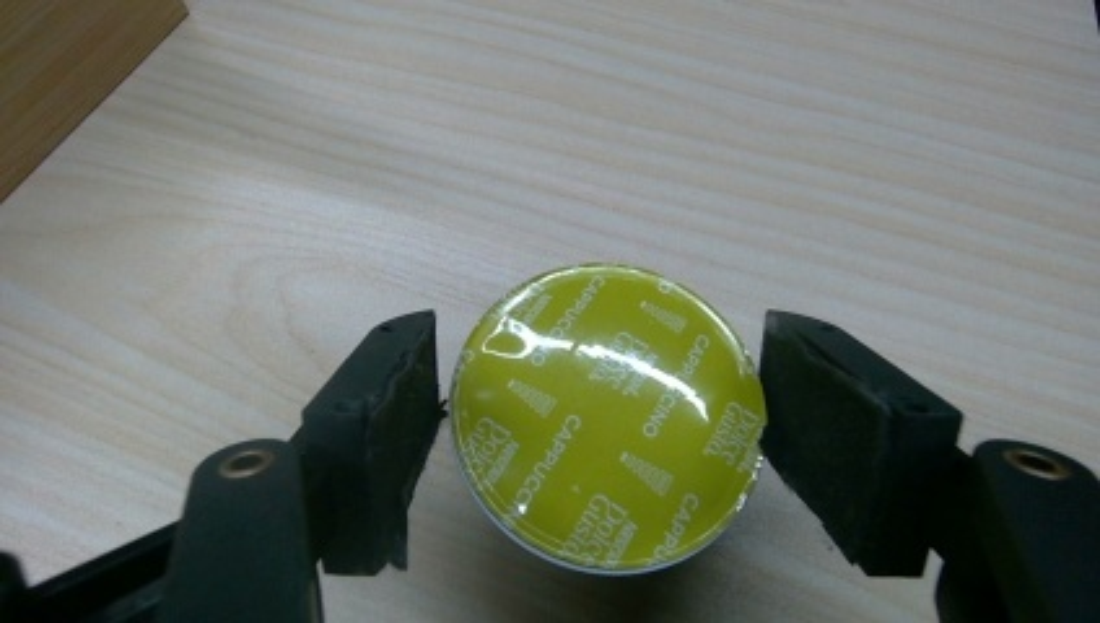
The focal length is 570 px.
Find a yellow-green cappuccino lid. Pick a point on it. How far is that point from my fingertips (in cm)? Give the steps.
Where the fingertips would meet: at (593, 344), depth: about 11.2 cm
Yellow-green cappuccino lid: at (608, 395), depth: about 8.1 cm
Forward = object depth - fingertip depth = 8.1 - 11.2 = -3.1 cm
Right of the fingertips: about 0.0 cm
Down from the fingertips: about 0.6 cm
Straight-line distance = sqrt(forward^2 + right^2 + down^2) = sqrt((-3.1)^2 + 0.0^2 + 0.6^2) = 3.2 cm
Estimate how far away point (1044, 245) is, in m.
0.154
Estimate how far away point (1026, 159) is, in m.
0.169
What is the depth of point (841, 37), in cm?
19.3
